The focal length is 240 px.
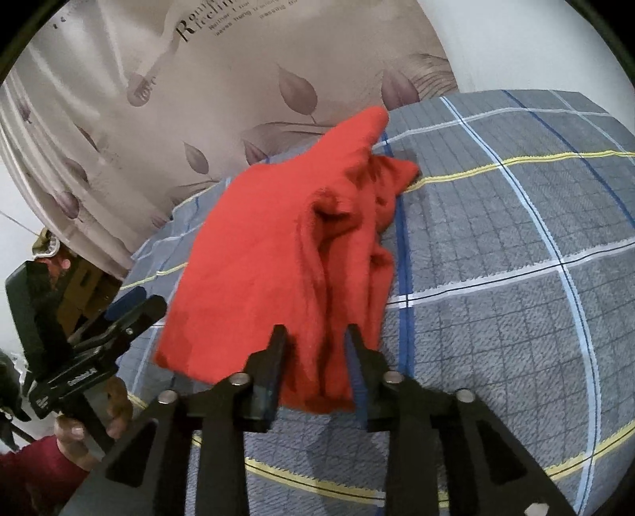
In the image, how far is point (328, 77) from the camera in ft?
0.904

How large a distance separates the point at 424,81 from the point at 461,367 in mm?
368

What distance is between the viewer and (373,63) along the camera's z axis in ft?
0.815

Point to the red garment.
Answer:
(278, 254)

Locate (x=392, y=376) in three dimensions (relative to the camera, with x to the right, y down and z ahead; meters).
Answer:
(0.026, 0.037, 0.076)

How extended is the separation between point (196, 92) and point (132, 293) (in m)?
0.352

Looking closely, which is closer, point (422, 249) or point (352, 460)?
point (352, 460)

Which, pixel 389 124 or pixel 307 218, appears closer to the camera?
pixel 307 218

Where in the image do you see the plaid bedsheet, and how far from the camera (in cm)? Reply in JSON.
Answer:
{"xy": [496, 238], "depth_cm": 12.5}

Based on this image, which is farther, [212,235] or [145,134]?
[145,134]

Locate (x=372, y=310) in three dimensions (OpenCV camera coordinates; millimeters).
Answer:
(31, 23, 133)

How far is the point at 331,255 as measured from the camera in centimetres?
14.2

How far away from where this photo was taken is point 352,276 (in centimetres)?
13.3

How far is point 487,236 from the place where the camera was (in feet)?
0.424

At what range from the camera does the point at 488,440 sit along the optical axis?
4.4cm

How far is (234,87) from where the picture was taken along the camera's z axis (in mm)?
298

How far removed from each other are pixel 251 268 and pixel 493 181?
0.202 meters

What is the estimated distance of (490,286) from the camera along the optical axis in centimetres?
11.1

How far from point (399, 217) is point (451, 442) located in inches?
6.31
